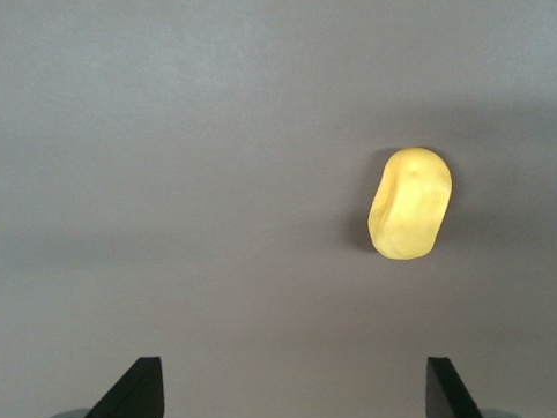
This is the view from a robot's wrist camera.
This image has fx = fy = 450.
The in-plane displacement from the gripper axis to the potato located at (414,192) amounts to 7.6 cm to the right and 6.6 cm up.
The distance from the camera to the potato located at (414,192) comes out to 32.7 cm.
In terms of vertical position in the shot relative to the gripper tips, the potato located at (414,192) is further up.
